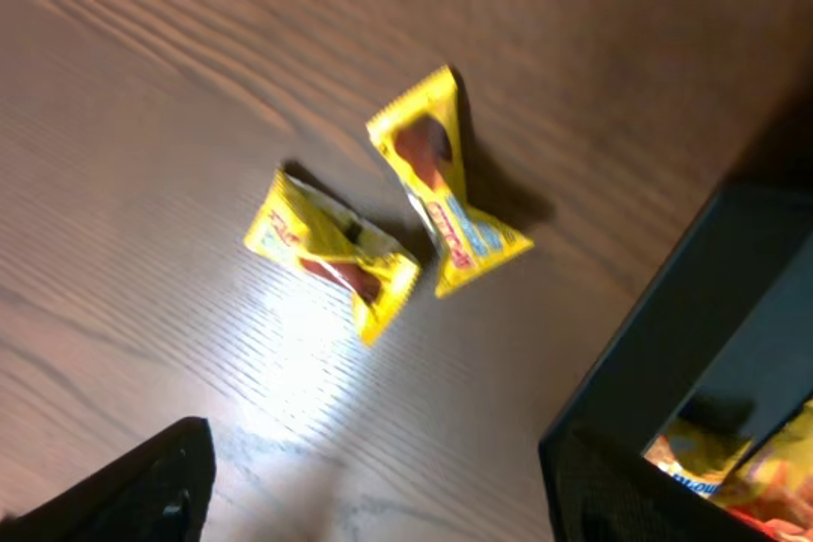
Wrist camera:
The horizontal and vertical correction to target the yellow packet at pixel (414, 130) is 1.7 cm right and 2.5 cm up.
Counting only the direction the gripper points, the orange-yellow packet at pixel (792, 490) is ahead of the jaw tips by 10.3 cm.
The arm's lateral step to align the jaws with the orange-yellow packet at pixel (792, 490) is 21.0 cm right.
Counting only the direction the gripper points, the yellow packet at pixel (414, 130) is ahead of the jaw tips by 19.6 cm.
